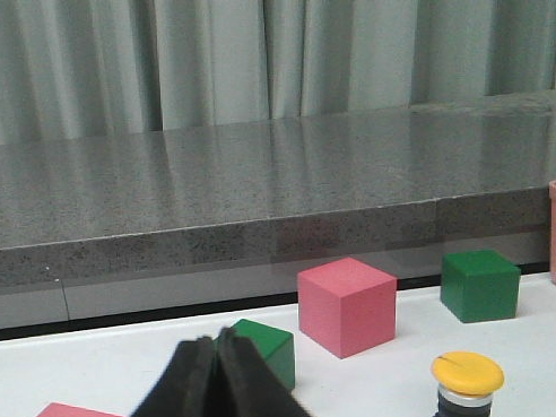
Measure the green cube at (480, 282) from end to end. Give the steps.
Physical span ~ 6.5 cm
Endpoints: (480, 251), (480, 321)
Span in the image = 321 - 251 = 70 px
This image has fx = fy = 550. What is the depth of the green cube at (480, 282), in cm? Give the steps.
Depth = focal length * physical span / span in the image = 550 * 6.5 / 70 = 51.1 cm
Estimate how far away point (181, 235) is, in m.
0.528
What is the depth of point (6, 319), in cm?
55.3
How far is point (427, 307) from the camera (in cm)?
53.9
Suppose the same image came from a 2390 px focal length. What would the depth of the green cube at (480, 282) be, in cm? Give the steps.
Depth = focal length * physical span / span in the image = 2390 * 6.5 / 70 = 221.9 cm
